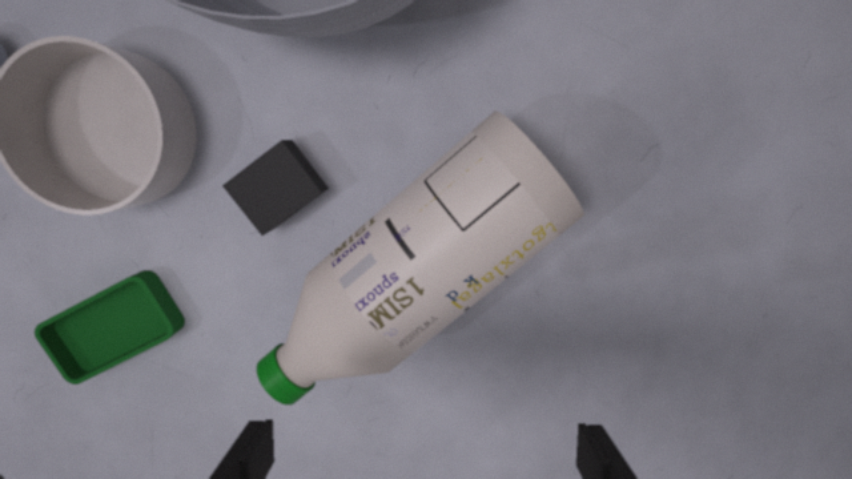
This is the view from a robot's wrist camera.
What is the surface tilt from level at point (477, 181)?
29 degrees
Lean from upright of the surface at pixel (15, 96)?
0 degrees
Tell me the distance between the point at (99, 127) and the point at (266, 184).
10.1 cm
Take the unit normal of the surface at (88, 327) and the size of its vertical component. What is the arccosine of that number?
0 degrees
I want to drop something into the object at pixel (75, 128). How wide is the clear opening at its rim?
7.9 cm
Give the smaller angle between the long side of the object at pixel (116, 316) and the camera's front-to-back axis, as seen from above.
59 degrees
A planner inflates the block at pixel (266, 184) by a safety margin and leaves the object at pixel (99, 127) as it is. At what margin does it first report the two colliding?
2.7 cm
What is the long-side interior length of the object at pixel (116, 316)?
6.9 cm
